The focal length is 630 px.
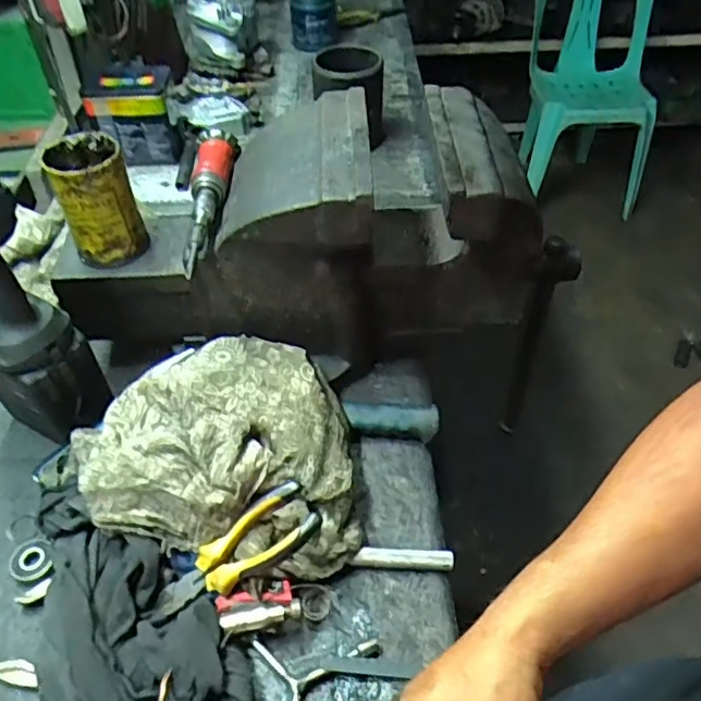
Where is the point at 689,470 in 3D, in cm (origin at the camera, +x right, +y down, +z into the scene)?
(20.6, 7.3, 38.2)

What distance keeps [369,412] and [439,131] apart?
29.9 centimetres

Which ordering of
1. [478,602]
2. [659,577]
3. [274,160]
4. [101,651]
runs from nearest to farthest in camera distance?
1. [659,577]
2. [101,651]
3. [274,160]
4. [478,602]

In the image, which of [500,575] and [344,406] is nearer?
[344,406]

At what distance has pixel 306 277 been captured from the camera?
62.6 cm

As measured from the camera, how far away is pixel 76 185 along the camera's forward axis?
1.945ft

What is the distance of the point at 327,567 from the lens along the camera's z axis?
575 mm

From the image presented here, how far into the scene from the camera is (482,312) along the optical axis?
71.1 cm

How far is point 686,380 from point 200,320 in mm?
2023

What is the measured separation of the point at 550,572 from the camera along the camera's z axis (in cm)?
40.4

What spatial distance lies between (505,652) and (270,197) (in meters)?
0.42

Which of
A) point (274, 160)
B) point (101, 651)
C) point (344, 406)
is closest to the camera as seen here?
point (101, 651)

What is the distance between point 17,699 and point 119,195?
453mm

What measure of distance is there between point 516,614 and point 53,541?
0.42 m

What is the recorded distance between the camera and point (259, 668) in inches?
21.64

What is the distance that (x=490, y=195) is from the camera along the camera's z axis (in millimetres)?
547

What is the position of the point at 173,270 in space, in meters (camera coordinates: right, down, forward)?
(-0.184, -0.083, 0.656)

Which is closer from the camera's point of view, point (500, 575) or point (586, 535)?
point (586, 535)

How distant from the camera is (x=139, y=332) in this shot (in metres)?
0.73

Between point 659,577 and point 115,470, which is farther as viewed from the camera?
point 115,470

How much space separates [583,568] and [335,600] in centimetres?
26.5

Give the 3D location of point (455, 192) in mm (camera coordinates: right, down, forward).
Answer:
(93, -140, 555)

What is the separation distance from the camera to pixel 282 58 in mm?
1232
